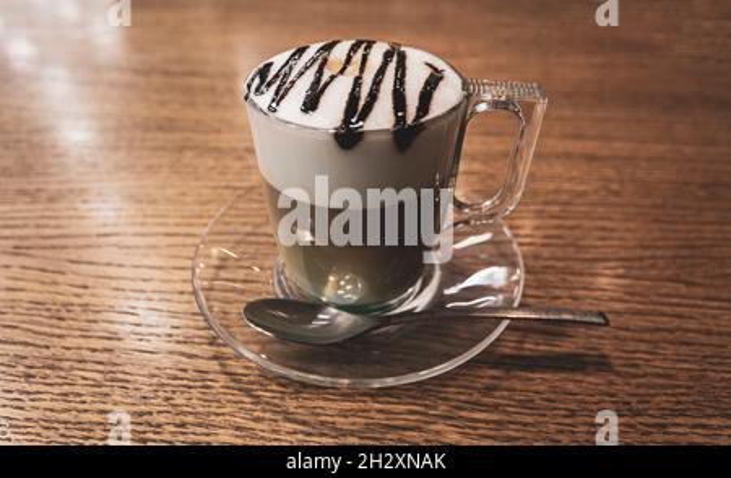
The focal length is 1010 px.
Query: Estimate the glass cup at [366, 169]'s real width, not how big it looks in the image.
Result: 7 centimetres
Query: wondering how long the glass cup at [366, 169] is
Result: 12 centimetres
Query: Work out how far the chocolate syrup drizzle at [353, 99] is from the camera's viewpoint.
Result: 38 centimetres
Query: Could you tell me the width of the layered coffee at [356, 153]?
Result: 8 centimetres
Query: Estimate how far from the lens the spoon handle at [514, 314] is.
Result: 41 centimetres
